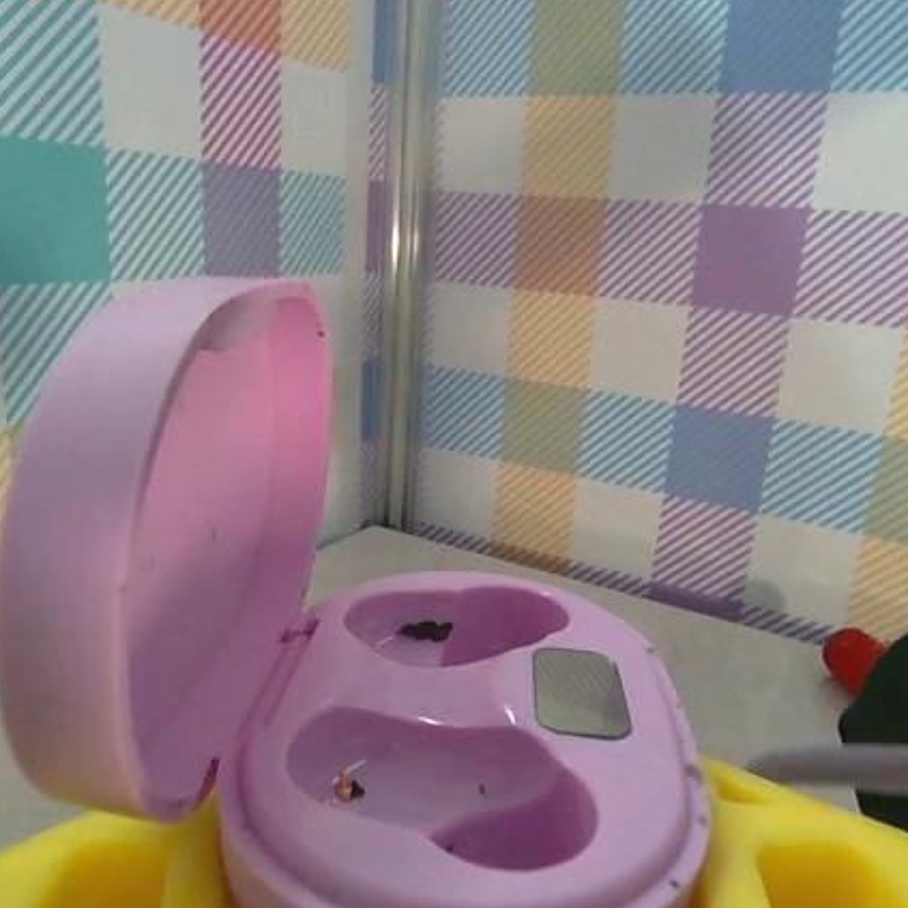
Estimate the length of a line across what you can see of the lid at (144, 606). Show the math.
True size ≈ 4.1 cm
Edge pixels: (104, 807), (210, 279)
Size in pixels = √((210 - 104)² + (807 - 279)²) = 539 px
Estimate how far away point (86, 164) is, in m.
0.55
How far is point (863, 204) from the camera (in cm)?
66.7
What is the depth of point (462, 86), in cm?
81.1
